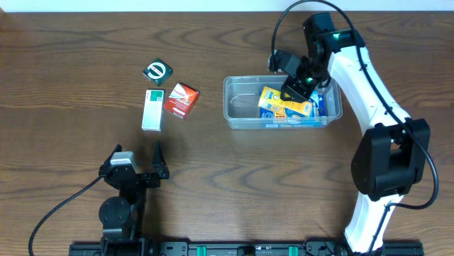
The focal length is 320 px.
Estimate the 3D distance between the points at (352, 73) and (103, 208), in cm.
50.6
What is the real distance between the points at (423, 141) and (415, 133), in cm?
2.0
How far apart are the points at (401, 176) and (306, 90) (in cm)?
31.9
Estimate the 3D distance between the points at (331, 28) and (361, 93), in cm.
21.0
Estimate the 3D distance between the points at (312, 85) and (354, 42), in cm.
17.3
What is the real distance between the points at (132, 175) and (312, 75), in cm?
45.0
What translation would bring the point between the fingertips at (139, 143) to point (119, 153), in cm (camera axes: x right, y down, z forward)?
-4.6, 2.5, -0.1
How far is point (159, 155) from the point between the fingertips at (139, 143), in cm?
7.7
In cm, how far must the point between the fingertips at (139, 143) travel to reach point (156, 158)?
8.1
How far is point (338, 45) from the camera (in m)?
0.594
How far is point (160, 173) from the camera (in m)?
0.723
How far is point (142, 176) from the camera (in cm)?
69.0
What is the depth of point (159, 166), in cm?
70.2
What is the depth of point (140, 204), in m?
0.683
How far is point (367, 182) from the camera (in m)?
0.511
